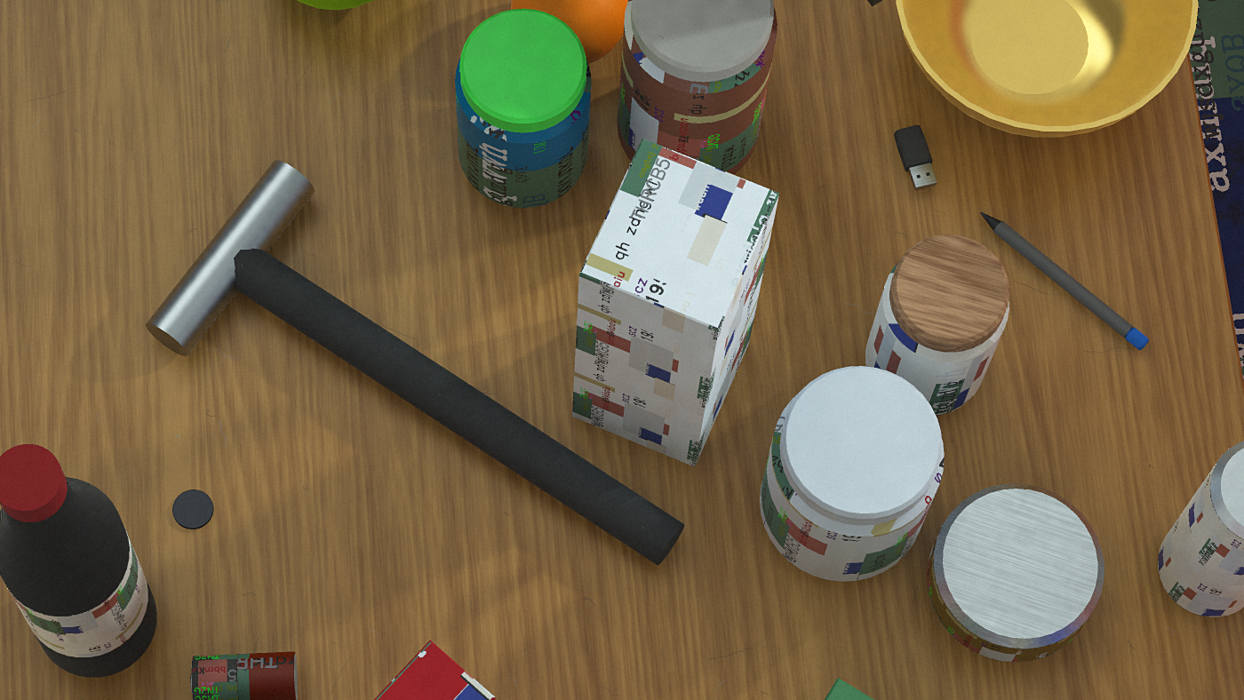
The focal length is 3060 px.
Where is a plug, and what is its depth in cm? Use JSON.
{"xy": [915, 156], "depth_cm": 161.0}
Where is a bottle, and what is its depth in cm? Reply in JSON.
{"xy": [71, 567], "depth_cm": 136.4}
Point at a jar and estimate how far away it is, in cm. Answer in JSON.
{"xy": [522, 107], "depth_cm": 150.5}
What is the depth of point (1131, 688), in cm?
152.5
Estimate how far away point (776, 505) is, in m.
1.494
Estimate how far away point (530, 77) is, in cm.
151.1
